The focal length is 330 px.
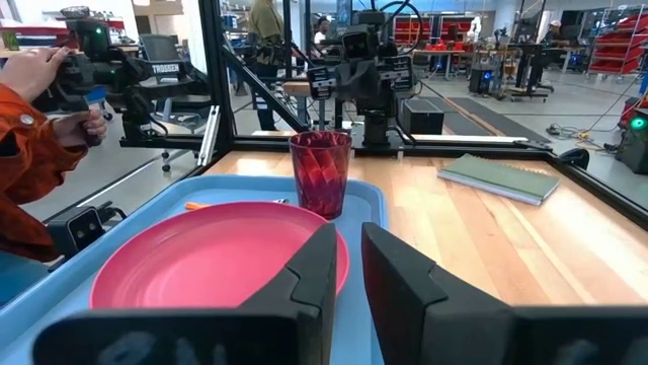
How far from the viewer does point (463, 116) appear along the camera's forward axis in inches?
166.91

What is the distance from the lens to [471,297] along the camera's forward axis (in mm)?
62

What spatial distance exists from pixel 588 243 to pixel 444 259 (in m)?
0.204

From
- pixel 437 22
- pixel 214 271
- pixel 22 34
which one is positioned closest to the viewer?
pixel 214 271

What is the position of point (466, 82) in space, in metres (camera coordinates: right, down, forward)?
(2.476, -1.733, 5.634)

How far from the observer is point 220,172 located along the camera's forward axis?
0.672 metres

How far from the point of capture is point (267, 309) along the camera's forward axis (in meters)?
0.055

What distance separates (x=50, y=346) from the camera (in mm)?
35

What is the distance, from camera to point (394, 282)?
0.252ft

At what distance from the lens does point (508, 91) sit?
16.724 ft

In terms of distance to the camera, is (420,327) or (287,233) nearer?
(420,327)

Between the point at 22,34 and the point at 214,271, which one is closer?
the point at 214,271

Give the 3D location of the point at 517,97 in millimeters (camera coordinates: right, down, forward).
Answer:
(3097, -1355, 5173)

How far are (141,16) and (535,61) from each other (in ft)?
17.943

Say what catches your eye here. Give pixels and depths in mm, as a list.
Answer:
- plate (203, 269): 371 mm
- cup (321, 173): 454 mm

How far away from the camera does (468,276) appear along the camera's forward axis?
37.3 cm

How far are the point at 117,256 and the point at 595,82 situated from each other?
7075 mm

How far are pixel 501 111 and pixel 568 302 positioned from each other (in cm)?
488.6
